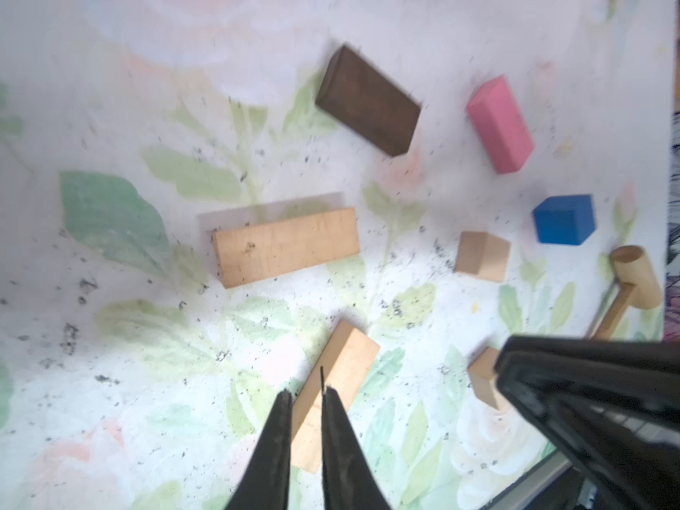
**Question:** Do you think the tan bar at (286, 247) or the spot at pixel (450, 422) is closer to the camera? Reply in plain English.
**Answer:** the tan bar at (286, 247)

**Question:** the camera and the dark brown bar at (370, 105) more than 310mm apart?
**Answer:** Nope.

**Question:** How far back from the lens is the spot at pixel (299, 84)? Answer in millimetres. No need to be exact. Reply in plain English.
**Answer:** Its depth is about 150mm.

**Question:** How long would a straight line from the tan bar at (286, 247) to the dark brown bar at (370, 105) be? Answer in millimetres. No need to be exact. Reply in plain English.
**Answer:** Somewhere around 86mm.

**Question:** Please compute the straight-line distance between the spot at pixel (450, 422) and the spot at pixel (535, 315). Answer in millimetres. No need to be exact. Reply in plain English.
**Answer:** Close to 126mm.

**Question:** If I'm looking through this camera, how far away is the spot at pixel (142, 406)? Answer in millimetres. No need to be exact. Reply in plain English.
**Answer:** Estimated at 125mm.

**Question:** Depth ordering question: the spot at pixel (234, 383) in front of the spot at pixel (535, 315) relative to the camera?
**Answer:** Yep.

